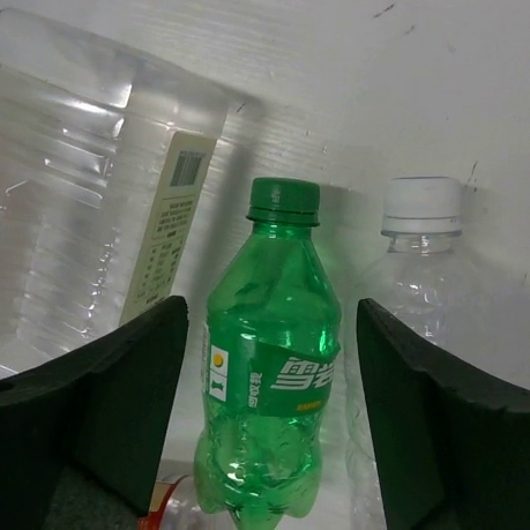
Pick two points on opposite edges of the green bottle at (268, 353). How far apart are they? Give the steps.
Physical span ≈ 5.7 cm
Edges: (204, 349), (335, 359)
Span in the image = √((335 − 204)² + (359 − 349)²) = 131 px
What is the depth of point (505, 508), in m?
0.053
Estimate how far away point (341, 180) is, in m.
0.223
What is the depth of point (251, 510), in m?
0.200
